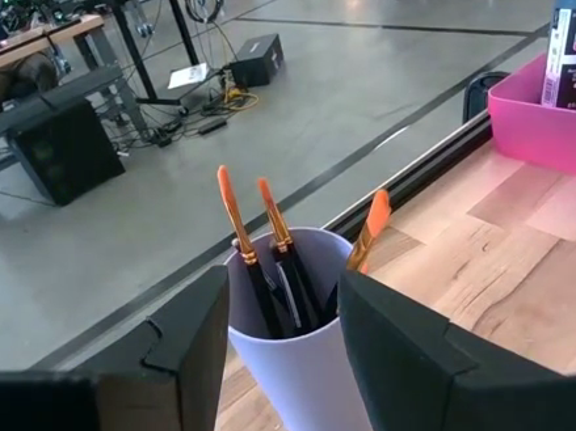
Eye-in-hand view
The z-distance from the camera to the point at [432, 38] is 3.03 meters.
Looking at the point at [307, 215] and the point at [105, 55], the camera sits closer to the point at [307, 215].
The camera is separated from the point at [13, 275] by 1.94 meters.
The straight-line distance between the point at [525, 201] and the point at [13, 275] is 2.20 meters.
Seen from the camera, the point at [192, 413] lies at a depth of 0.07 meters.
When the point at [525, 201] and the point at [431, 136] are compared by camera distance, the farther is the point at [431, 136].
